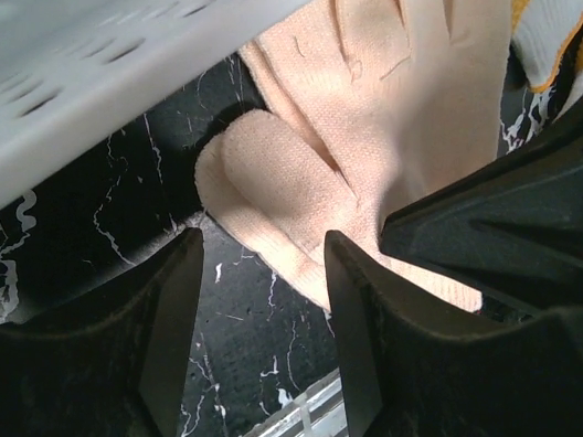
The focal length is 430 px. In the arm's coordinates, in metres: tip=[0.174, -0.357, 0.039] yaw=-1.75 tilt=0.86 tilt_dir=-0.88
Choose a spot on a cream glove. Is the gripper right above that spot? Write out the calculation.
Cream glove: pixel (382, 89)
Where the gripper would land: (234, 224)
Offset right in the image ≈ 0.066 m
Offset up in the image ≈ 0.049 m
Image right, in the arm's axes = (cos(yaw), sin(yaw)) = (cos(-1.75), sin(-1.75)) = (-0.178, -0.984)
Image up, in the arm's axes = (-sin(yaw), cos(yaw)) = (0.984, -0.178)
Move = offset right × image right + offset up × image up = 0.066 × (-0.178, -0.984) + 0.049 × (0.984, -0.178) = (0.036, -0.074) m
Goal = tip + move = (0.174, -0.357) + (0.036, -0.074) = (0.210, -0.431) m
Length of the move = √(0.036² + (-0.074)²) = 0.082 m
Lined up (within 0.02 m)? 0.082 ≥ 0.02, so no
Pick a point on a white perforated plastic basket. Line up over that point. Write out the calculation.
White perforated plastic basket: pixel (64, 23)
Where the gripper would land: (234, 224)
Offset right in the image ≈ -0.051 m
Offset up in the image ≈ 0.069 m
Image right, in the arm's axes = (cos(yaw), sin(yaw)) = (cos(-1.75), sin(-1.75)) = (-0.178, -0.984)
Image up, in the arm's axes = (-sin(yaw), cos(yaw)) = (0.984, -0.178)
Move = offset right × image right + offset up × image up = -0.051 × (-0.178, -0.984) + 0.069 × (0.984, -0.178) = (0.077, 0.038) m
Goal = tip + move = (0.174, -0.357) + (0.077, 0.038) = (0.251, -0.319) m
Length of the move = √(0.077² + 0.038²) = 0.086 m
Lined up before moving (within 0.02 m)? 0.086 ≥ 0.02, so no
